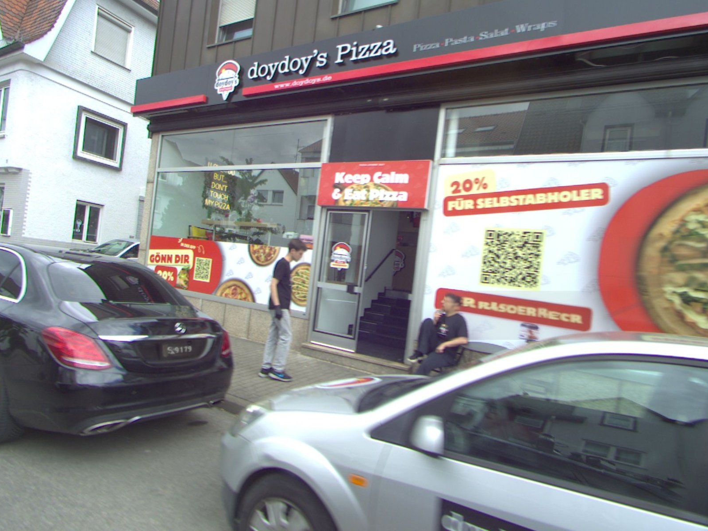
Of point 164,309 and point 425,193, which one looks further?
point 425,193

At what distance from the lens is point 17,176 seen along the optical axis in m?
12.2

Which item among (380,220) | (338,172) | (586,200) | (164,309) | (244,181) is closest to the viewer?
(164,309)

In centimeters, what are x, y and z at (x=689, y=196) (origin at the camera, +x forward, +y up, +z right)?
(486, 70, 356)

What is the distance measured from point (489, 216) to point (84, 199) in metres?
13.2

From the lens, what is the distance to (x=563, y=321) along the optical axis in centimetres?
534

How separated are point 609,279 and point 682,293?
664mm

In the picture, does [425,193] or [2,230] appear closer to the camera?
[425,193]

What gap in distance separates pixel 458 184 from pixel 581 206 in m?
1.51

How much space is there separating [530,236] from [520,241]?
0.14m

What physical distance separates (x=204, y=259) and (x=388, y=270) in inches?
149

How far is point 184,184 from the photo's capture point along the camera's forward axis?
381 inches

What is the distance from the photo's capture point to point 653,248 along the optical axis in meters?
4.96

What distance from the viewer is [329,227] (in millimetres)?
7078

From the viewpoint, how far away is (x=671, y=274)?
16.1 ft

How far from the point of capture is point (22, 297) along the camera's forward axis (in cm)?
311

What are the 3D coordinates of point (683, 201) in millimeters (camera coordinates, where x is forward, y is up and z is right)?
(4867, 654, 3511)

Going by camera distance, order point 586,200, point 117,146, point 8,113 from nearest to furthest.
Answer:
point 586,200
point 8,113
point 117,146

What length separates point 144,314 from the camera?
3316 millimetres

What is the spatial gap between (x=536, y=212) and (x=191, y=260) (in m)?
6.21

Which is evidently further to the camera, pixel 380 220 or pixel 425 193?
pixel 380 220

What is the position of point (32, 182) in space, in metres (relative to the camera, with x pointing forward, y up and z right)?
(12.38, 2.35, -9.40)

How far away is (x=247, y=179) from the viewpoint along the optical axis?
438 inches
